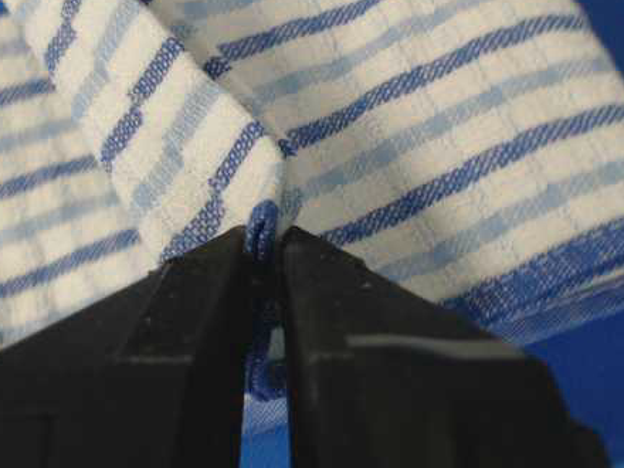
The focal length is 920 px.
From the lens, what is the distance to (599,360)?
22.3cm

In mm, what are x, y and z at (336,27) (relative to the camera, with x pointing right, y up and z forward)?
(6, 54, 241)

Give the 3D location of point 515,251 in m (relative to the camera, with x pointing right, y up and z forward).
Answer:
(0.044, -0.004, 0.203)

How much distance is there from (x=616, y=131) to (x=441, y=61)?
0.04 m

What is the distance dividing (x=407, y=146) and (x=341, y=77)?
2.8 cm

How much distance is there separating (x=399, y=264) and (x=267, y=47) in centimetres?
6.8

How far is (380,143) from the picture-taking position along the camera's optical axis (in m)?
0.23

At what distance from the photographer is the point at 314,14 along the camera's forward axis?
243mm

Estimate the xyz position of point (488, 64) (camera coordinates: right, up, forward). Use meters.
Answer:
(0.042, 0.041, 0.222)

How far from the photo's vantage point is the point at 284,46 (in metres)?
0.24

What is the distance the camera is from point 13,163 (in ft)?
0.85

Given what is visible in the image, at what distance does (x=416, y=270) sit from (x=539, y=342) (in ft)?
0.13

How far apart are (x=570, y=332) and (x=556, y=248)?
0.03m

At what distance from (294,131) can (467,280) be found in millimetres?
58

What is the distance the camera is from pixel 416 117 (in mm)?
224

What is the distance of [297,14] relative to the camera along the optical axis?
24.2cm

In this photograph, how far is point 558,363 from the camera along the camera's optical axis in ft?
0.74

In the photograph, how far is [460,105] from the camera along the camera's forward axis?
221 millimetres
